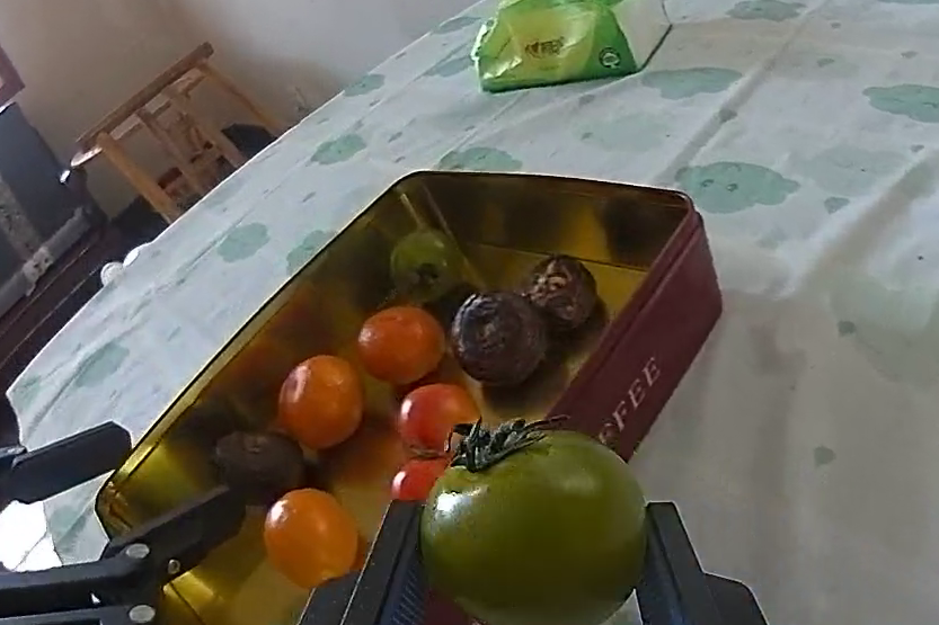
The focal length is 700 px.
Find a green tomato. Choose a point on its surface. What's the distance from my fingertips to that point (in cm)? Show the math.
Where the fingertips would meet: pixel (534, 531), depth ≈ 12.9 cm
Green tomato: pixel (534, 524), depth ≈ 10.0 cm
Ahead = object depth - fingertip depth = 10.0 - 12.9 = -2.9 cm
Right of the fingertips ≈ 0.0 cm
Down from the fingertips ≈ -0.9 cm
Distance = sqrt(ahead^2 + right^2 + down^2) = sqrt((-2.9)^2 + 0.0^2 + (-0.9)^2) = 3.0 cm
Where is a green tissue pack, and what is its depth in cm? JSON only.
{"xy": [566, 26], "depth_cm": 46.2}
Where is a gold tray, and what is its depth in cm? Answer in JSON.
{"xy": [503, 220], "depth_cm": 33.6}
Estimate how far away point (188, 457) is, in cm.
29.1
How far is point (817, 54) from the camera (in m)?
0.403
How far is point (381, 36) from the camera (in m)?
1.538
